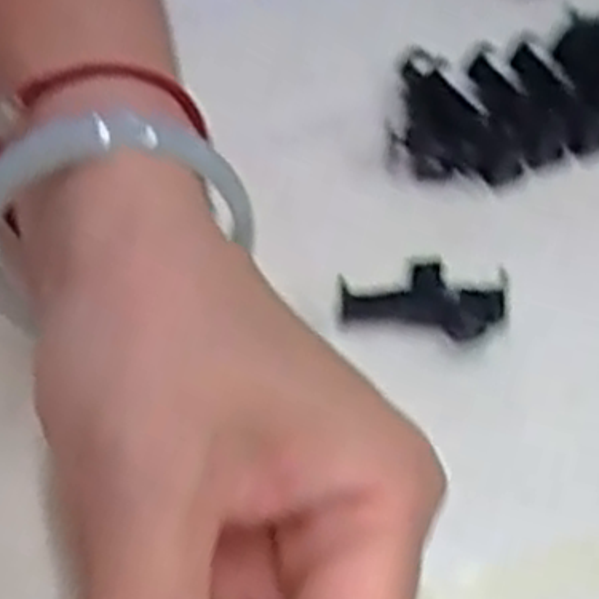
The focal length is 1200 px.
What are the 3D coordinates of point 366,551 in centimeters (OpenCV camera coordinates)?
(1.1, 4.3, 19.9)

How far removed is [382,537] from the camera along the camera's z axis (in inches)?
7.93

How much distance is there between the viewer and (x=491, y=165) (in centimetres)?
32.3

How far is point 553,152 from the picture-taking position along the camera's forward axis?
0.327 meters

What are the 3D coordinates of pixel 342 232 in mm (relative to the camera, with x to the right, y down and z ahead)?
(12, -17, 317)

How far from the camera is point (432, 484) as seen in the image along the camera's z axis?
0.216m

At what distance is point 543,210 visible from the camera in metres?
0.322

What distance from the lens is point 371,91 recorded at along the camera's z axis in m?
0.352

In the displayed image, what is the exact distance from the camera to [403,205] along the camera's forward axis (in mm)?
323

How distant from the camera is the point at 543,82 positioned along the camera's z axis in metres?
0.341

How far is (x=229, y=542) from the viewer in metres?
0.218
